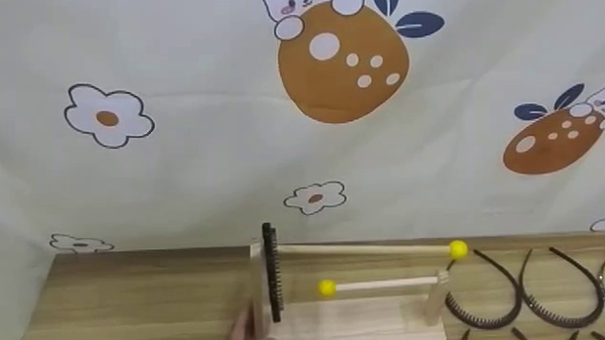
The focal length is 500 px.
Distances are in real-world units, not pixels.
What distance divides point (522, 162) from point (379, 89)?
0.918 ft

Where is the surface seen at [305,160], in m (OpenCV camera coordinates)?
(0.004, -0.011, 0.617)

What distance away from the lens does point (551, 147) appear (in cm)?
64.0

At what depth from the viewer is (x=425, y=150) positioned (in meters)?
0.644

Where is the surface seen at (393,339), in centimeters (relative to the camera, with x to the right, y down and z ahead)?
(12.8, 23.8, 68.4)

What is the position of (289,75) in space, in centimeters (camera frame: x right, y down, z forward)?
(-1.2, -9.6, 51.5)

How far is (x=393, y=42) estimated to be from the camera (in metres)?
0.466

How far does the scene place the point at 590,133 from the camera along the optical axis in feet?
2.048

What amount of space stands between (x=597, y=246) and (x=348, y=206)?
1.443ft

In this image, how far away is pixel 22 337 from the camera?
723mm

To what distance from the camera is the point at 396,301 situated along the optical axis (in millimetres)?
732

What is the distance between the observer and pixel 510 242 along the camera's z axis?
0.809m

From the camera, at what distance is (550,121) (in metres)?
0.603

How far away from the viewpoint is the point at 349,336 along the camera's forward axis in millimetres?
691

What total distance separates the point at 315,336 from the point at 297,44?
0.407m
